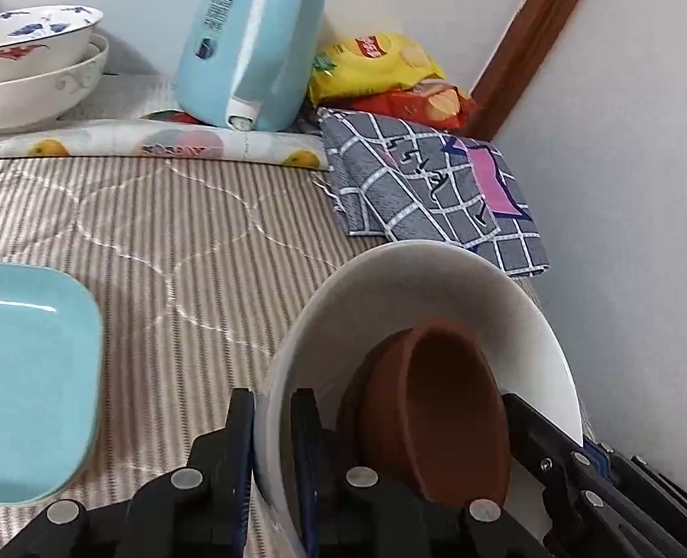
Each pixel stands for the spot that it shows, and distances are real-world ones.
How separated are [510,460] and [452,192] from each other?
1.110ft

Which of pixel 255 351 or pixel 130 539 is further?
pixel 255 351

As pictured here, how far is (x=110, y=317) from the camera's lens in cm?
23.0

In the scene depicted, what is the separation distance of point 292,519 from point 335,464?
0.016m

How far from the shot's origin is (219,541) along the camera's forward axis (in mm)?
60

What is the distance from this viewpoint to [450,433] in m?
0.135

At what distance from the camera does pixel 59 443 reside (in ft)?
0.536

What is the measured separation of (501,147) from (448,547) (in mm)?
705

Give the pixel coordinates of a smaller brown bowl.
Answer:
(441,406)

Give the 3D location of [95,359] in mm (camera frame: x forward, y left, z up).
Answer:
(175, 126, -41)

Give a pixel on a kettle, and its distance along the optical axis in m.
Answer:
[251, 40], 0.286 m

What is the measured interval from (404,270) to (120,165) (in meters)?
0.301

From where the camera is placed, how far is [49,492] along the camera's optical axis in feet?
0.416

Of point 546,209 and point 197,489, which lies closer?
point 197,489

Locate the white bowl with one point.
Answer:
(415, 302)

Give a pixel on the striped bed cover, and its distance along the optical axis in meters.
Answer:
(160, 249), 0.280 meters

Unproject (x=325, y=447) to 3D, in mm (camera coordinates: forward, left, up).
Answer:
(87, 3, -39)

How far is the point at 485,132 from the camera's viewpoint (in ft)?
2.184

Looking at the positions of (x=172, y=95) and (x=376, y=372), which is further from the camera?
(x=172, y=95)

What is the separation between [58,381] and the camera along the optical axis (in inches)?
7.14

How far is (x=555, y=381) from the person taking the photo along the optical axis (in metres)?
0.139
